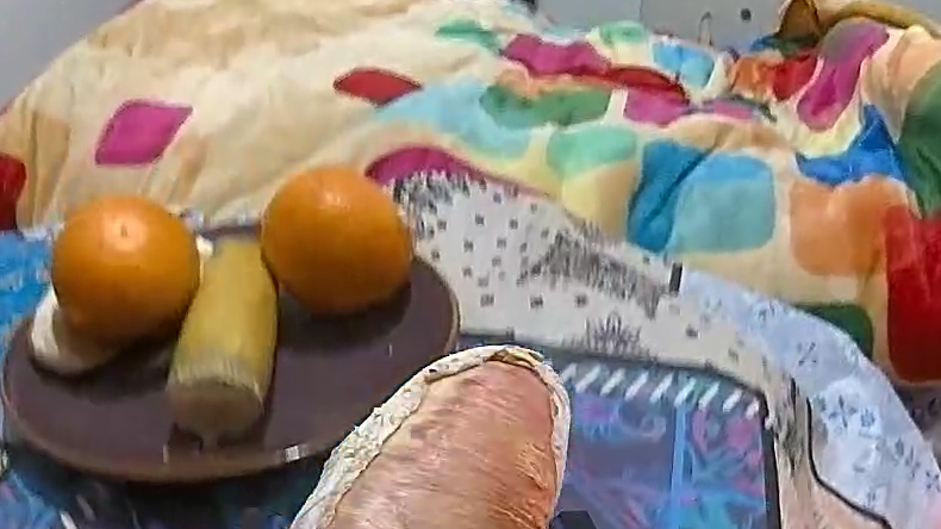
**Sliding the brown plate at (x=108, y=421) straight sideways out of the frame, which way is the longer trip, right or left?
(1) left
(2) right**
2

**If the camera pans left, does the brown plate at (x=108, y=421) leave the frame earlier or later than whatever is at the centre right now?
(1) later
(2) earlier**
1

